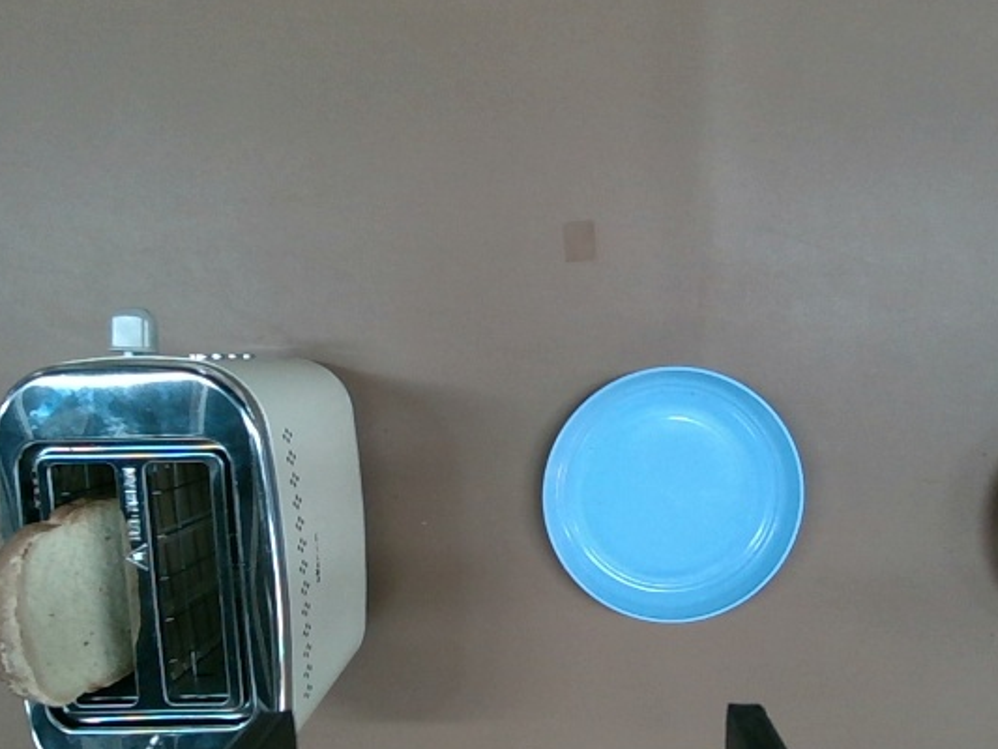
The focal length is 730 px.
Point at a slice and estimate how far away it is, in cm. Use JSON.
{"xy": [62, 600], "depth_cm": 37.8}
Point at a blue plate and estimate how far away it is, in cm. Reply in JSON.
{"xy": [675, 487], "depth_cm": 56.4}
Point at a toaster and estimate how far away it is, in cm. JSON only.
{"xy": [225, 455], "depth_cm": 38.8}
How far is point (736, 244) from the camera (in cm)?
54.8
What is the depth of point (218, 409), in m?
0.384
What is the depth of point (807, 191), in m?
0.542
